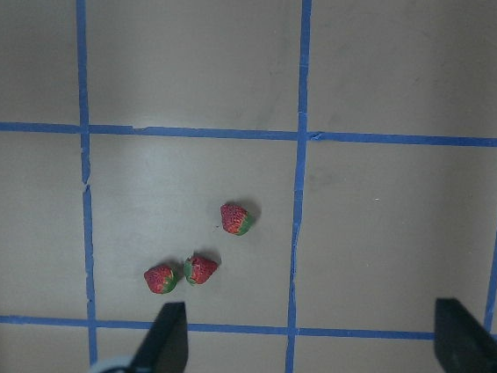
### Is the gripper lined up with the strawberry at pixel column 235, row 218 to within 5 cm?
no

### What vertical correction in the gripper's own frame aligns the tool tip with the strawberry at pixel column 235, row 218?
down by 3.2 cm

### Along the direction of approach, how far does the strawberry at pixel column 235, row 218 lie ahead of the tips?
28.2 cm

